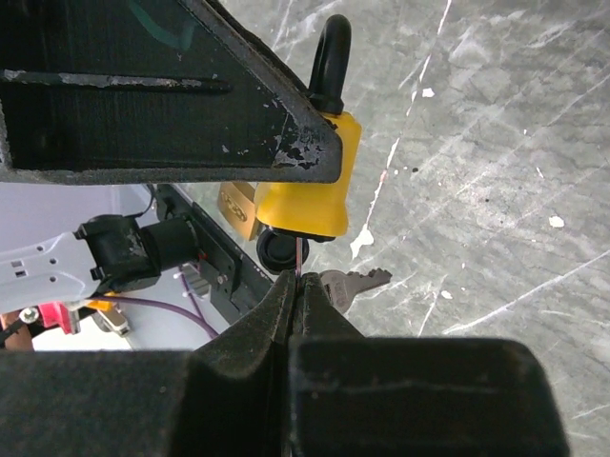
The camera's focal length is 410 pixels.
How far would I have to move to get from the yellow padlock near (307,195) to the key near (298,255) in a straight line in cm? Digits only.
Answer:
6.2
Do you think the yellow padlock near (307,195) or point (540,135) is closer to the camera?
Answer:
yellow padlock near (307,195)
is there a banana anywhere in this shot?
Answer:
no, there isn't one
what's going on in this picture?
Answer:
a yellow padlock with a black shackle is next to a dark gripper's fingers above a scuffed grey surface, with a silver key and part of a robot arm behind it.
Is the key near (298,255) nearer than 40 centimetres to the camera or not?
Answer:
Yes
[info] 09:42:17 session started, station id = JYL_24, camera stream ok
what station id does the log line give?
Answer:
the station id is JYL_24.
